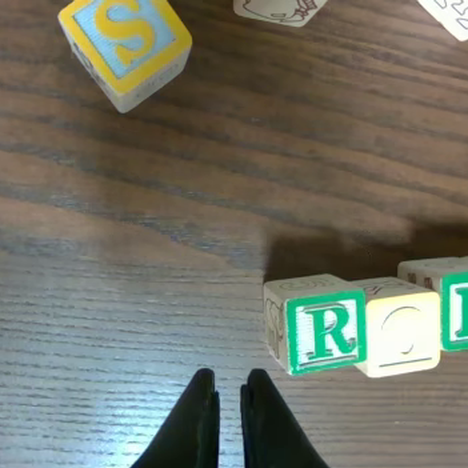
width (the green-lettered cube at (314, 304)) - 1.4 inches
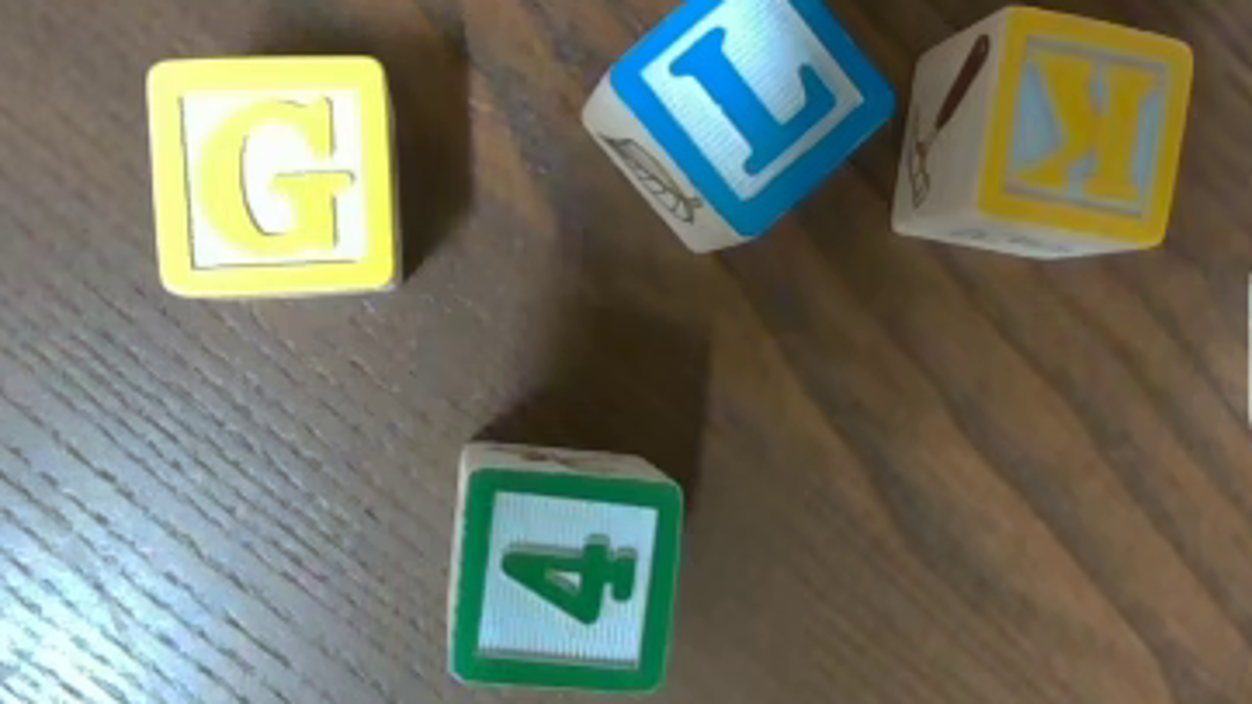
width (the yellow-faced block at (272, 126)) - 1.2 inches
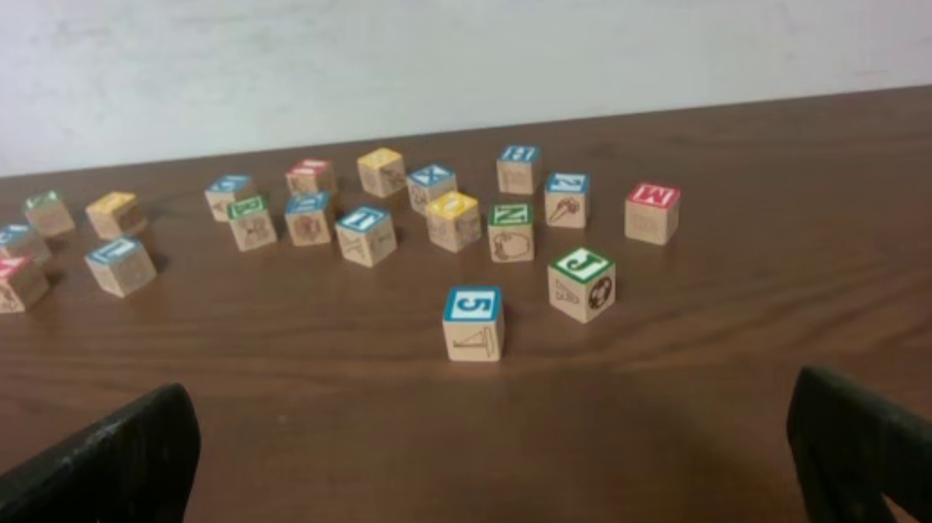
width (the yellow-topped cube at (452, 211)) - 1.5 inches
